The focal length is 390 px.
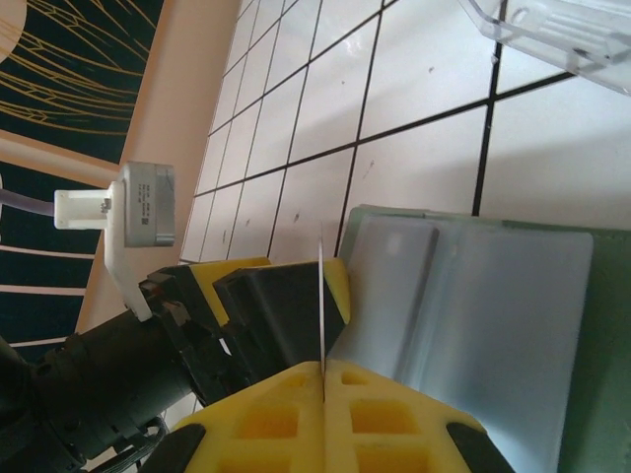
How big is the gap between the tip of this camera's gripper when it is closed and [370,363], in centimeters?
10.8

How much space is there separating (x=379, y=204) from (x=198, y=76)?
0.56 m

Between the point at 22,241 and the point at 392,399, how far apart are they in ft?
2.12

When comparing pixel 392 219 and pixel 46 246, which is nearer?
pixel 392 219

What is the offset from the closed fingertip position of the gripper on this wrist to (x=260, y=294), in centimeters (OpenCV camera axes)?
(-2.6, -1.1, 7.8)

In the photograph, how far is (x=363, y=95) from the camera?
26.8 cm

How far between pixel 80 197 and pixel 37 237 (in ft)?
1.50

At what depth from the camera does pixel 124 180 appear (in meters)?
0.19

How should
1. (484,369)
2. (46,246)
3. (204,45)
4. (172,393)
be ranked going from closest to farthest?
(484,369)
(172,393)
(46,246)
(204,45)

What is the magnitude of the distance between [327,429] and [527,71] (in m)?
0.17

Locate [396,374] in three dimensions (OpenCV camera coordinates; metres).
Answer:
(0.038, 0.062, 0.179)

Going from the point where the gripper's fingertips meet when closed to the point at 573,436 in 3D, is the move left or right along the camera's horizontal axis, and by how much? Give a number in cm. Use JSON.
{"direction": "right", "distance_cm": 7.6}

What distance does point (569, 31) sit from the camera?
153mm

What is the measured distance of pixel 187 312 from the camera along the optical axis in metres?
0.18

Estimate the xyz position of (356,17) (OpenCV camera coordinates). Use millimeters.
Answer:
(32, -174, 301)

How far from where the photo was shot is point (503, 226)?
155 millimetres

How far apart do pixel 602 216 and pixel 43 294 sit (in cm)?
66.4

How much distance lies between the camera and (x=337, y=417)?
65mm

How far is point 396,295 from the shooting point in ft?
0.62

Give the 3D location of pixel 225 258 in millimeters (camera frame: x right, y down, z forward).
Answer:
(-98, 20, 425)

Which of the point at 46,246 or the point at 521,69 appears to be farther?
the point at 46,246

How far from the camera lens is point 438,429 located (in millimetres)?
61

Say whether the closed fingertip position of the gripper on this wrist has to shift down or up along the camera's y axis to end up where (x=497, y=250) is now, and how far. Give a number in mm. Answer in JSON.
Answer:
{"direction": "up", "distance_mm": 30}

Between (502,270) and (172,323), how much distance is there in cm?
14.2

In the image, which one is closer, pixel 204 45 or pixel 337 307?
pixel 337 307

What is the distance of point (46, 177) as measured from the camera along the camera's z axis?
22.32 inches

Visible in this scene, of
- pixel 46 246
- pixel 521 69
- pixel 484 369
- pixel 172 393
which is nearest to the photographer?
pixel 484 369
